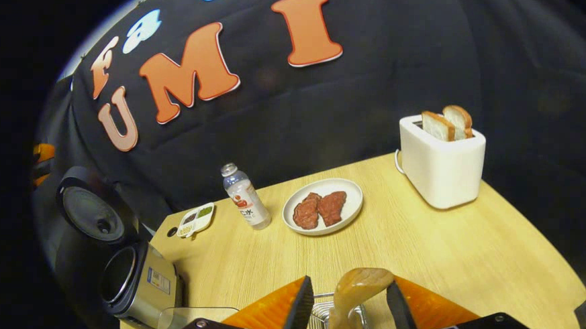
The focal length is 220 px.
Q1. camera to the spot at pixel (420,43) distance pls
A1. Depth: 45 centimetres.

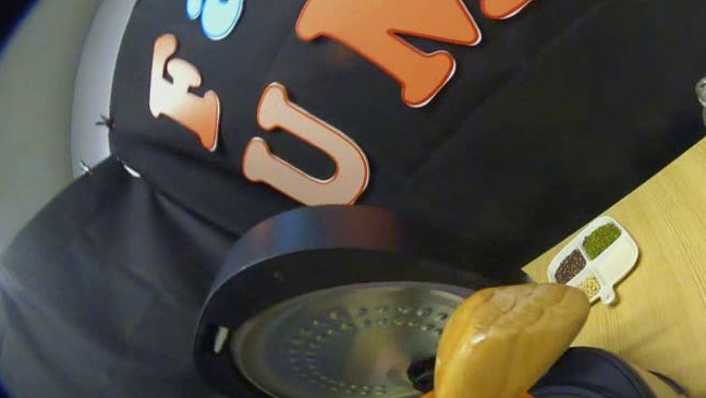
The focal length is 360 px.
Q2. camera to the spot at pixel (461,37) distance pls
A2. Depth: 45 centimetres.

